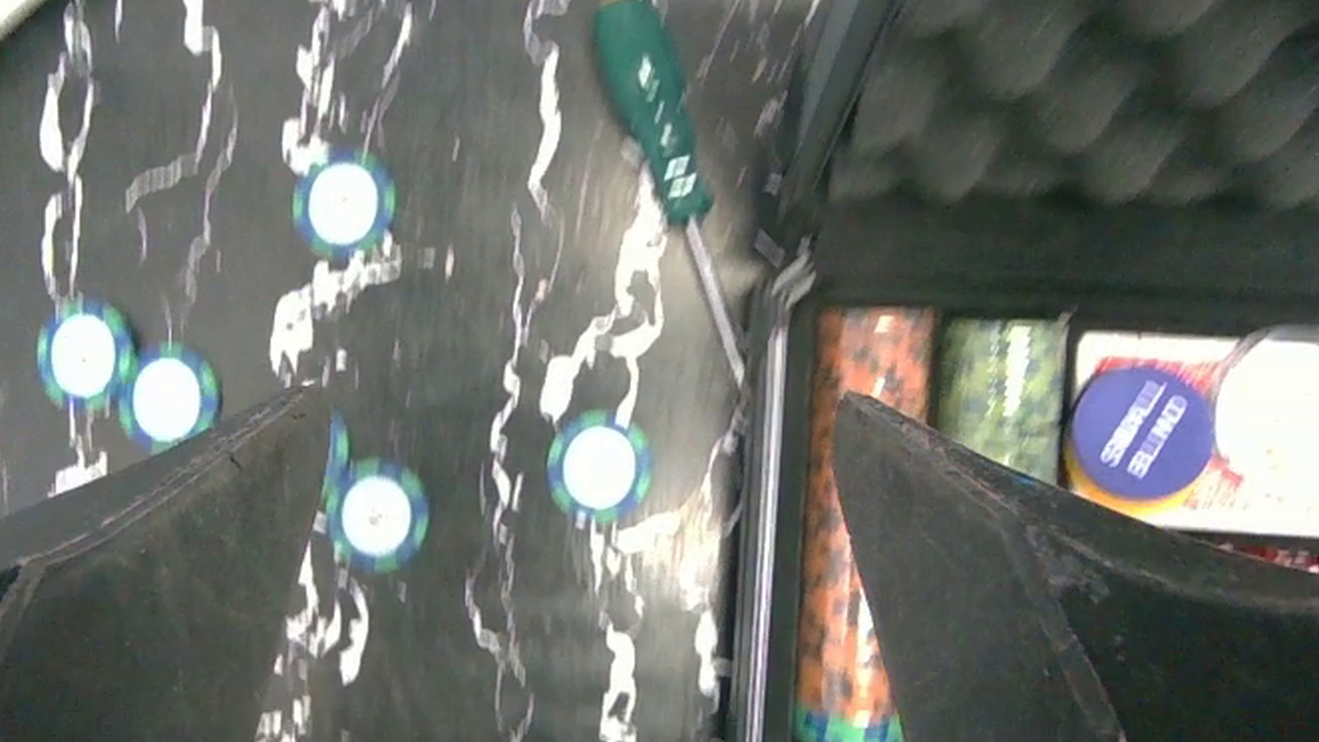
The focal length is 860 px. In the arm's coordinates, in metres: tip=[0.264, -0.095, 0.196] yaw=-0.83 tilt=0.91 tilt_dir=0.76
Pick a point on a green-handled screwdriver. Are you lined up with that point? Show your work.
Green-handled screwdriver: pixel (631, 36)
Spot straight below the gripper: (594, 369)
Offset right in the image ≈ 0.014 m
Offset up in the image ≈ 0.121 m
Image right, in the arm's axes = (cos(yaw), sin(yaw)) = (cos(-0.83), sin(-0.83)) = (0.675, -0.738)
Image up, in the arm's axes = (-sin(yaw), cos(yaw)) = (0.738, 0.675)
Move = offset right × image right + offset up × image up = 0.014 × (0.675, -0.738) + 0.121 × (0.738, 0.675) = (0.099, 0.071) m
New position = tip + move = (0.264, -0.095) + (0.099, 0.071) = (0.363, -0.024) m
Distance to move = √(0.099² + 0.071²) = 0.122 m
Lined up (within 0.02 m)? 0.122 ≥ 0.02, so no
